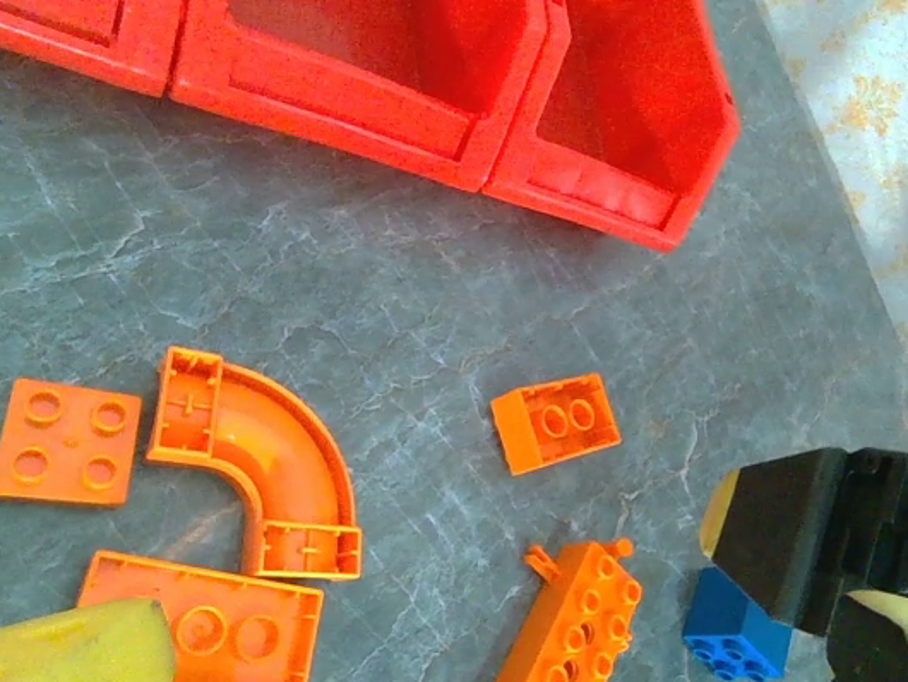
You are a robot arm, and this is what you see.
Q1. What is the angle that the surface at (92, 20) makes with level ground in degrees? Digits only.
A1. 51

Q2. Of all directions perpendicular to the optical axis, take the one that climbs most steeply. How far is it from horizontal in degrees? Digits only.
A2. 40

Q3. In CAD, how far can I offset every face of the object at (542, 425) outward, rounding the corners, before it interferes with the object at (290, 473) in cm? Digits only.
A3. 7.2

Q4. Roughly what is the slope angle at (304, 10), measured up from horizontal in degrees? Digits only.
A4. 1

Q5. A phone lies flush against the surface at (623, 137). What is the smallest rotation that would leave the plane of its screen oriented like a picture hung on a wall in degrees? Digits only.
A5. 2

